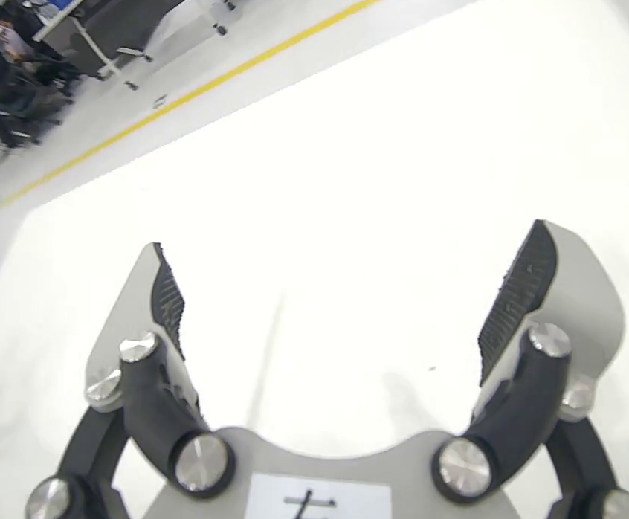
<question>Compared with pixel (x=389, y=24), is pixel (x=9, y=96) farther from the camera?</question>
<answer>yes</answer>
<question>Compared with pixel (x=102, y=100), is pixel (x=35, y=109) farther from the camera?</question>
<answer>yes</answer>
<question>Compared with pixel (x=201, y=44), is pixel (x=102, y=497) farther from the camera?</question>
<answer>no</answer>
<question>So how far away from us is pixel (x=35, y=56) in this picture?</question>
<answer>Roughly 3.62 m.</answer>
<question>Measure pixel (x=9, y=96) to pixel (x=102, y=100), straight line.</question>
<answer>Around 1.11 m, point to point.</answer>
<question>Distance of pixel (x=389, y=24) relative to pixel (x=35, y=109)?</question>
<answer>Looks like 4.25 m.</answer>
